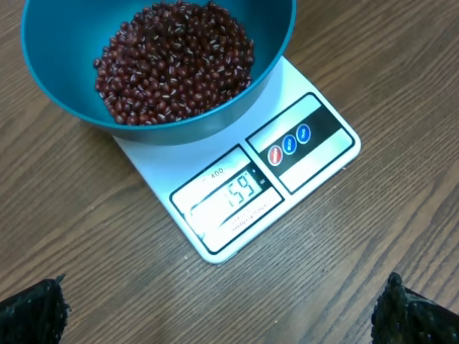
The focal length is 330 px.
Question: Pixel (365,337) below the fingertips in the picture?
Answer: yes

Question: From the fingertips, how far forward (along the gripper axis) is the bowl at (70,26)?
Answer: 189 mm

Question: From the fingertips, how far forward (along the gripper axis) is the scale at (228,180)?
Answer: 153 mm

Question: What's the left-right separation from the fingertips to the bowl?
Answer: 111 mm left

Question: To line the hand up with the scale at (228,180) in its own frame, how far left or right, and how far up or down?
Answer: 2 mm right, then 35 mm down

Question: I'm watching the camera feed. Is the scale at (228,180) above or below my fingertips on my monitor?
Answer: above

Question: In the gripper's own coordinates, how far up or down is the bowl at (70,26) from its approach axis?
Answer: 70 mm up

